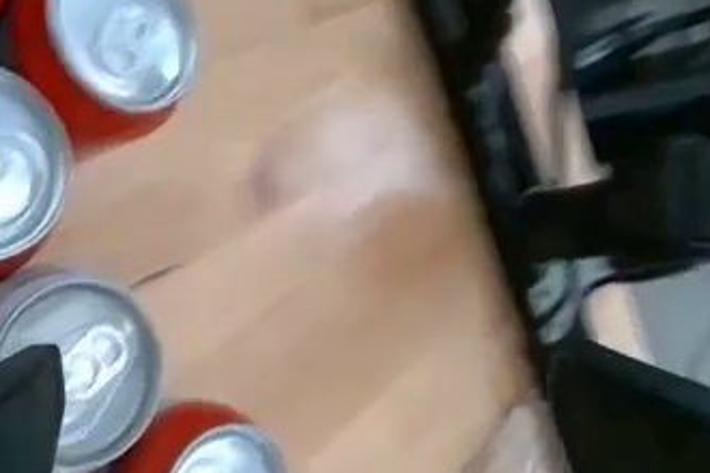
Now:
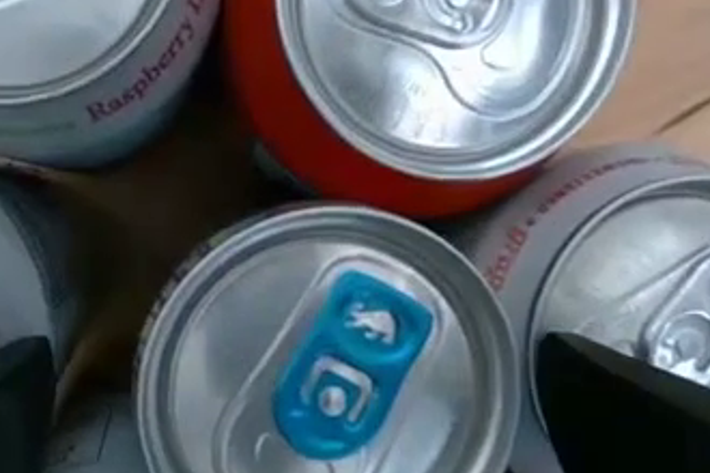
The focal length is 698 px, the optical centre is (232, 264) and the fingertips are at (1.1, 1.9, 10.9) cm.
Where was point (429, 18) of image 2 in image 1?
out of view
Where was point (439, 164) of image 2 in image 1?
out of view
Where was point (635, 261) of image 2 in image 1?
[60, 320]
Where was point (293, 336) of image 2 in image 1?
out of view
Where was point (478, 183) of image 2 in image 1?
out of view
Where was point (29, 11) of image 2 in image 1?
out of view
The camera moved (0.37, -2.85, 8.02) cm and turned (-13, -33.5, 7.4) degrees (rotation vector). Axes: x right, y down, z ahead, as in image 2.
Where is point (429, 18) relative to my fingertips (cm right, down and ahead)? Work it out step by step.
Match in image 1: out of view, so can't triangulate
Estimated depth ~ 9.8 cm
Right of the camera = (x - centre x) * depth / focal length = (429 - 232) * 9.8 / 698 = 2.8 cm
Down from the camera = (y - centre y) * depth / focal length = (18 - 264) * 9.8 / 698 = -3.5 cm
From the fingertips = (right, down, depth) - fingertips = (2.8, -3.5, 9.8) - (1.1, 1.9, 10.9) = (1.7, -5.4, -1.1) cm
Between the fingers? no
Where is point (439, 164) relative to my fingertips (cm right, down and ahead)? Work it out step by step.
Match in image 1: out of view, so can't triangulate
Estimated depth ~ 10.0 cm
Right of the camera = (x - centre x) * depth / focal length = (439 - 232) * 10.0 / 698 = 3.0 cm
Down from the camera = (y - centre y) * depth / focal length = (164 - 264) * 10.0 / 698 = -1.4 cm
From the fingertips = (right, down, depth) - fingertips = (3.0, -1.4, 10.0) - (1.1, 1.9, 10.9) = (1.9, -3.3, -0.9) cm
Between the fingers? no
